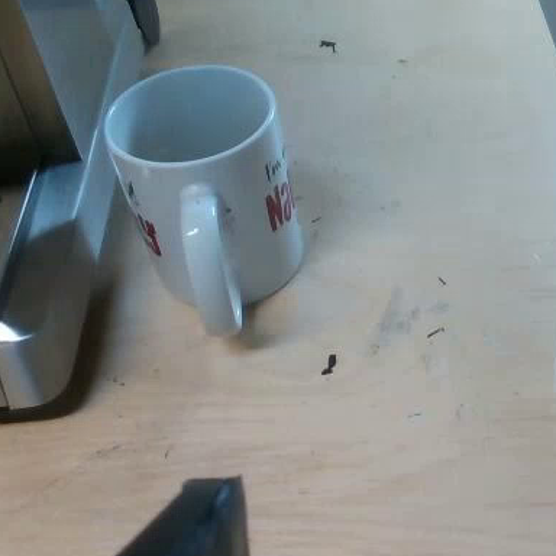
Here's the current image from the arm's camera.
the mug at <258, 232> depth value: 43.7 cm
